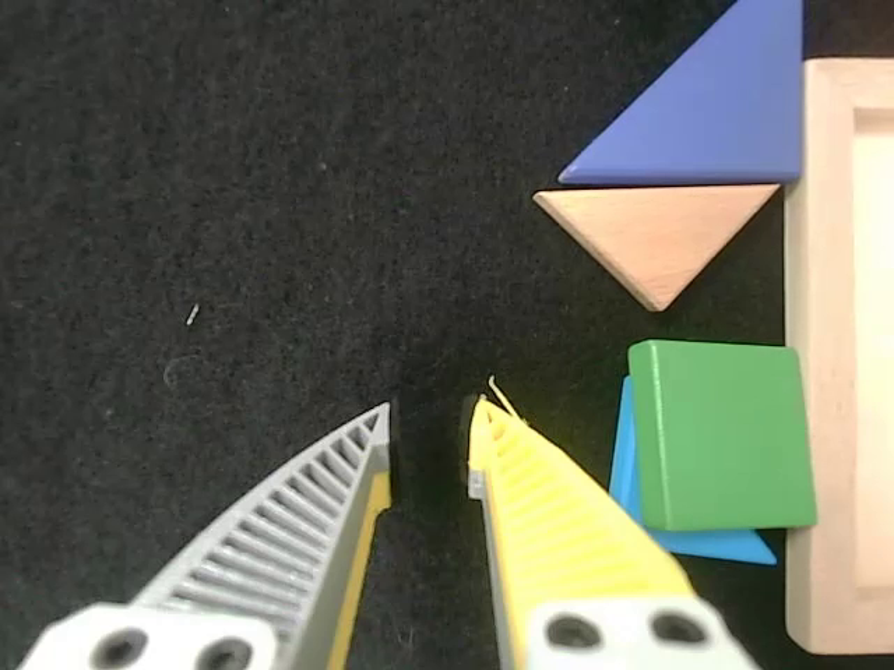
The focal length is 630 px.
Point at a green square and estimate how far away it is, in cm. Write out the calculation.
Pixel: (720, 434)
Edge pixels: (714, 343), (730, 528)
Apparent size = sqrt((730 - 714)^2 + (528 - 343)^2) = 186 px
Actual size ≈ 3.5 cm
Distance = focal length * actual size / apparent size = 630 * 3.5 / 186 = 11.9 cm
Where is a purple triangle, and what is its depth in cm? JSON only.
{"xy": [714, 112], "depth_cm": 12.8}
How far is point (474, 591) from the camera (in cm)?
13.5
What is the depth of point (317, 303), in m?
0.134
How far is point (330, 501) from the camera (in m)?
0.098
